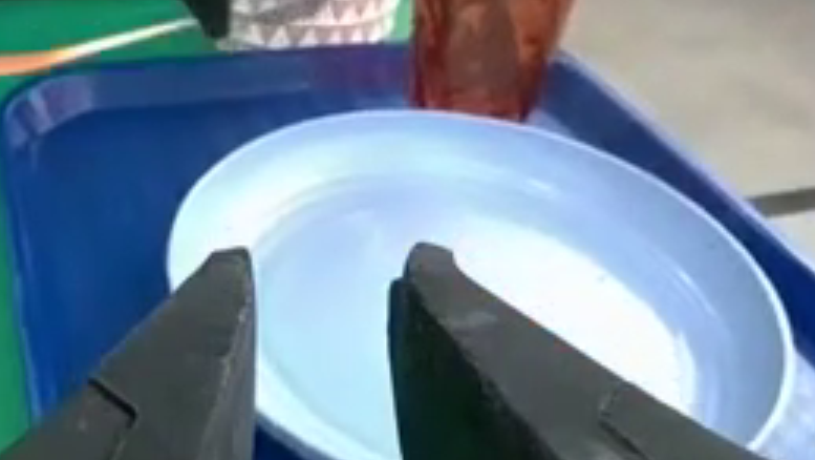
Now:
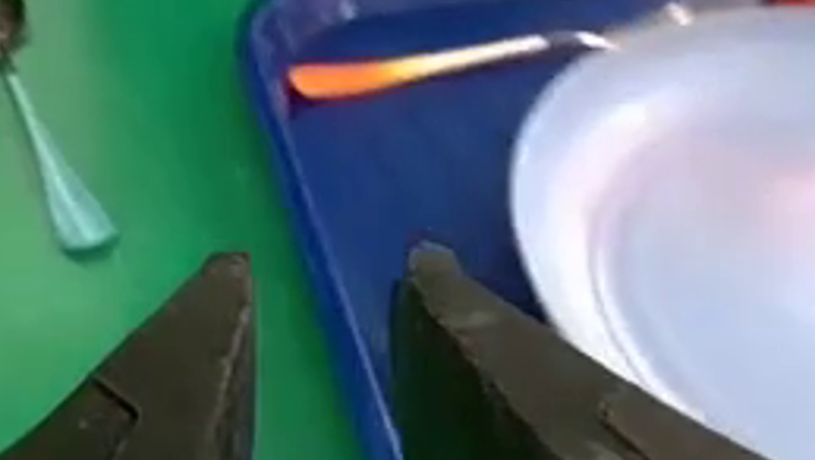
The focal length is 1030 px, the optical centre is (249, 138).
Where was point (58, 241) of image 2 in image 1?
out of view
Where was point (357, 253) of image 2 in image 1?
[60, 281]
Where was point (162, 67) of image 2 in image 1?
out of view
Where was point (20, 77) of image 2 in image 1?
out of view
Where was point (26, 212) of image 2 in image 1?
out of view
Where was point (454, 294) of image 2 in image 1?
on the gripper
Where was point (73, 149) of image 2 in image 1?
out of view
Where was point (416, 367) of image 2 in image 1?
on the gripper
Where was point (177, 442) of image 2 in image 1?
on the gripper
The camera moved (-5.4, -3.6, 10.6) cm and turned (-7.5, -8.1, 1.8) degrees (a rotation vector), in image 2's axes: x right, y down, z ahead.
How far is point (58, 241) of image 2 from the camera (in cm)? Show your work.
Same point in image 1: out of view, so can't triangulate
Depth ≈ 36.9 cm
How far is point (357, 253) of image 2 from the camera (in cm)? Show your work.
Same point in image 1: (60, 281)
Lens distortion: small
Without the rotation = (60, 281) rotated by (7.5, 8.1, -1.8) degrees = (211, 147)
Parallax in x = 211 - 357 = -146 px
Pixels from centre = 211 - 249 = -38 px
Depth = (focal length · move right - pixels from centre · move ahead) / parallax = (1030 · (-5.4) - (-38) · 10.6) / (-146) = (-5562 - (-402.8)) / (-146) = -5159.2 / (-146) = 35.3 cm
